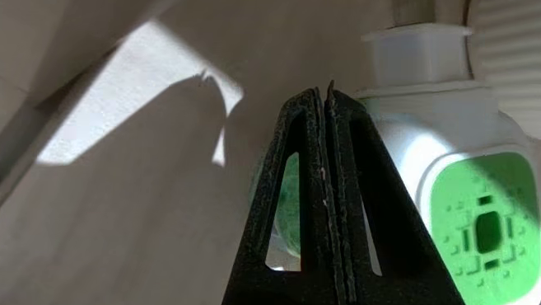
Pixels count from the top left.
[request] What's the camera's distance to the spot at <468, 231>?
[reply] 130 mm
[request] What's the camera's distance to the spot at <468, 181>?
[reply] 129 mm
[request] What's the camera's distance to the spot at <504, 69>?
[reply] 213 mm
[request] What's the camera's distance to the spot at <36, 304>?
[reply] 162 mm
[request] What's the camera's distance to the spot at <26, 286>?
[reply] 160 mm
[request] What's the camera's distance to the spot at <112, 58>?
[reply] 168 mm
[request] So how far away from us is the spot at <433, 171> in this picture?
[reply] 125 mm
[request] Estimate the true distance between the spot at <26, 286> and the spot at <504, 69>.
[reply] 189 mm
